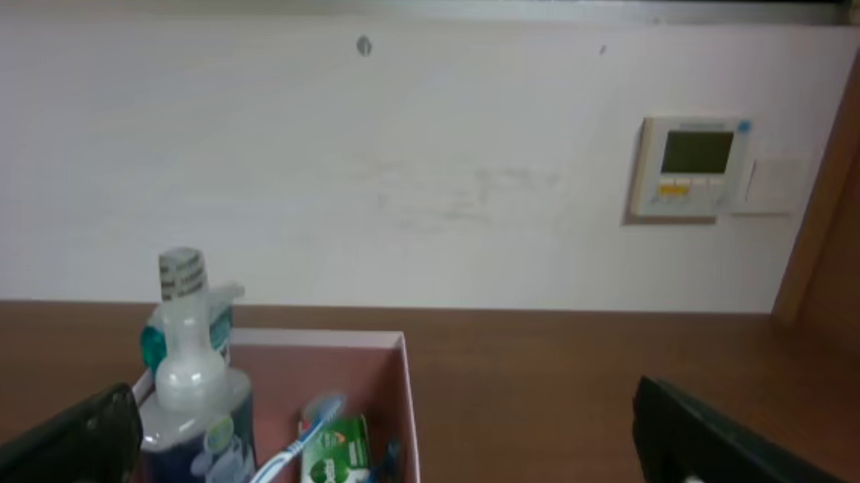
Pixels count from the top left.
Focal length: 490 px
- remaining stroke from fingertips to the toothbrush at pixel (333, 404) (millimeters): 242
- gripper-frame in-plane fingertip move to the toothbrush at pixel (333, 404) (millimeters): 35 to the left; 233 down
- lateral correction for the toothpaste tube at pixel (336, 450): left
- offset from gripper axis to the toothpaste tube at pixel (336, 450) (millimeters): 29 to the left; 235 down
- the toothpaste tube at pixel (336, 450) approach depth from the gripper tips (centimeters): 19.6
